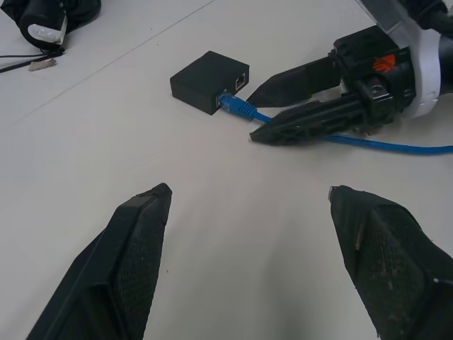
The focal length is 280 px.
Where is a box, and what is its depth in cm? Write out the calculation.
Location: (206, 78)
Endpoints: (184, 102), (233, 59)
Apparent size = √((233 − 184)² + (102 − 59)²) = 65 px
Physical size ≈ 5.9 cm
Depth = focal length × physical size ÷ apparent size = 280 × 5.9 ÷ 65 = 25.4 cm
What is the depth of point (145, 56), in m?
0.293
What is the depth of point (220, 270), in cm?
15.0
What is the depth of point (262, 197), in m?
0.180
